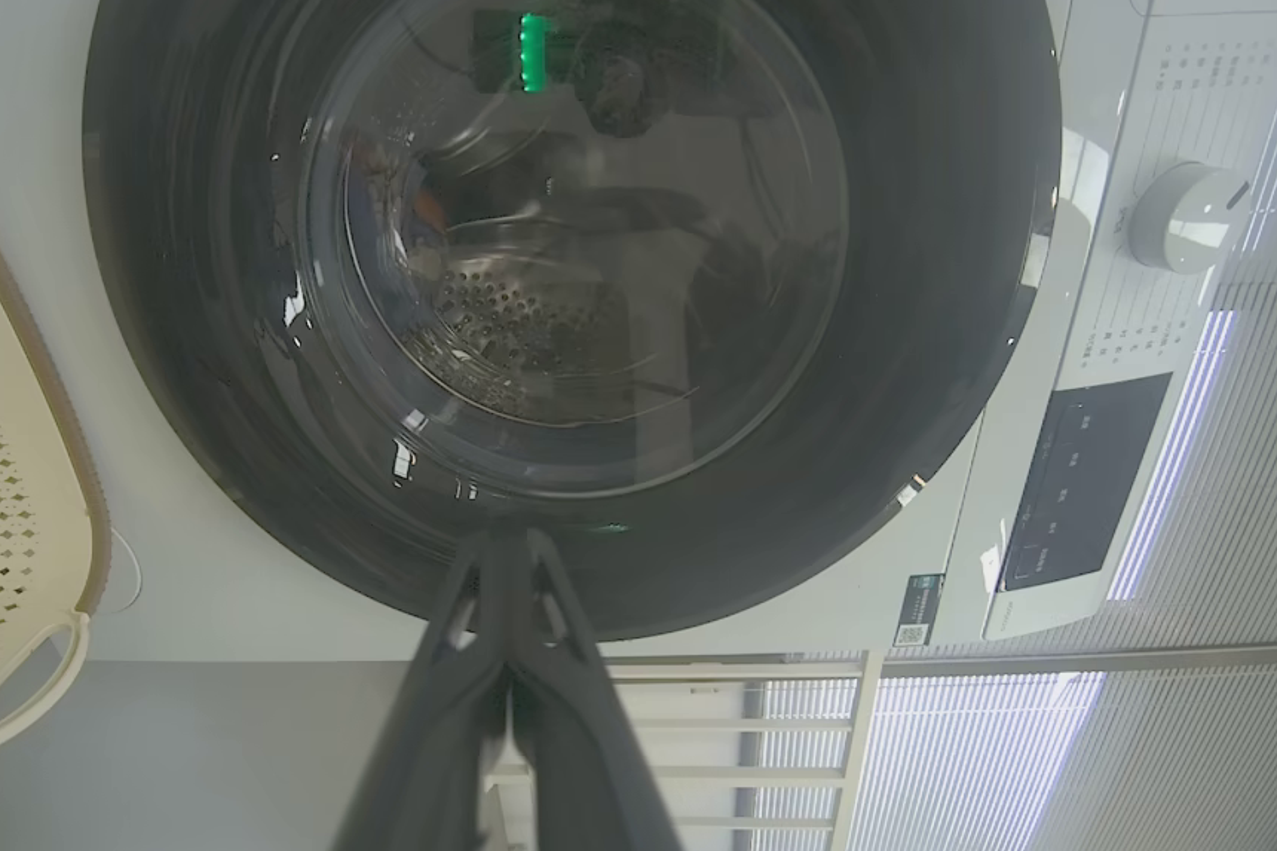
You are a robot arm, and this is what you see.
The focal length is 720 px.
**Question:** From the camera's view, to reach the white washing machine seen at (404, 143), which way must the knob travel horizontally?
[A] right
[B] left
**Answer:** [B]

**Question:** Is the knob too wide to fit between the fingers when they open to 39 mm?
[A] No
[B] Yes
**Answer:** [B]

